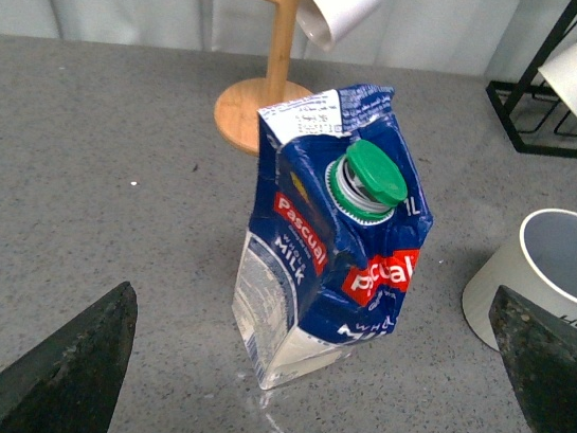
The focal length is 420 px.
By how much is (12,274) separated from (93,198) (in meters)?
0.09

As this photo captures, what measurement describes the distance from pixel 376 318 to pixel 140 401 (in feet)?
0.60

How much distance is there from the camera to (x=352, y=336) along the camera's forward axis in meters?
0.20

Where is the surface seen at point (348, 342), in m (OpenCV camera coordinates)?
(0.029, 0.060, 0.203)

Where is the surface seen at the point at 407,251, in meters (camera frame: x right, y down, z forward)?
(0.048, 0.014, 0.176)

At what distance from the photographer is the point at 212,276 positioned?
343 millimetres

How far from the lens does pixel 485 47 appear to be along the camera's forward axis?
58.1 cm

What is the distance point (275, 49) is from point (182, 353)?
288mm

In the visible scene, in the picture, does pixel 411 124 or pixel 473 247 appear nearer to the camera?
pixel 473 247

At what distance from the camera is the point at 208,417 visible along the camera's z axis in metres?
0.28

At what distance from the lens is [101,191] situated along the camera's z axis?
0.38 m

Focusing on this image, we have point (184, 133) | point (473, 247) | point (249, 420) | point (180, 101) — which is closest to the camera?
point (249, 420)

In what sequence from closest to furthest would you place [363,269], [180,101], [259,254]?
[363,269]
[259,254]
[180,101]

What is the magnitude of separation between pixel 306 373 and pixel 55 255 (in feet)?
0.72

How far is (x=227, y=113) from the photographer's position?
0.46 m

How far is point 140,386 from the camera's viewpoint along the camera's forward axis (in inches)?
11.09

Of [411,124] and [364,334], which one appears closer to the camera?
[364,334]

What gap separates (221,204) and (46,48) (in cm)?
33.4

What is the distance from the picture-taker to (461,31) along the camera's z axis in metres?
0.56

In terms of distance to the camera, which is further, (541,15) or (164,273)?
(541,15)

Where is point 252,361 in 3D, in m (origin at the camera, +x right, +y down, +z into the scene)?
(-0.026, 0.104, 0.299)

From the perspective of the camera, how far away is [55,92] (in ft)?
1.52

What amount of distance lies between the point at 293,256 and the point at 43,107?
0.38 m
